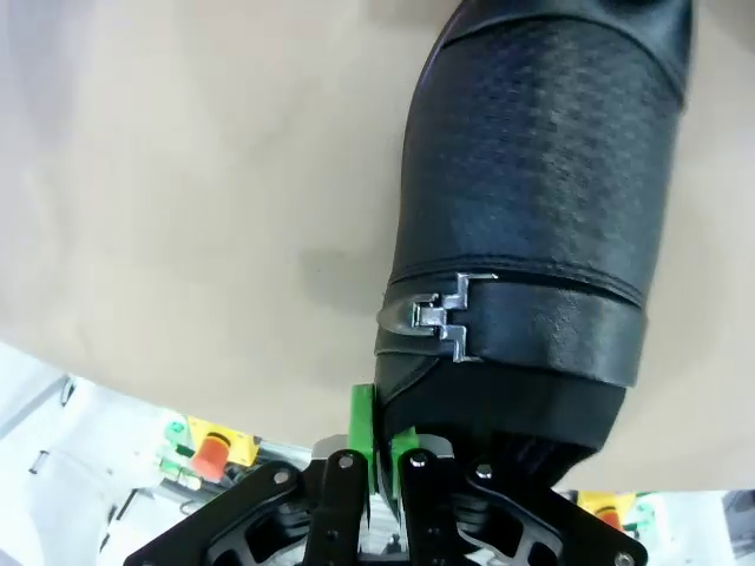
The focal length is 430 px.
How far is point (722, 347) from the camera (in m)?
0.198
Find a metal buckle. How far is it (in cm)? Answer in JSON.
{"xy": [420, 315], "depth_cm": 12.0}
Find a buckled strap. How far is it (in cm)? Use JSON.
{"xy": [551, 329], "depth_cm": 10.5}
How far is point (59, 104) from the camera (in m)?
0.167
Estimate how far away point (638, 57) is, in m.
0.096
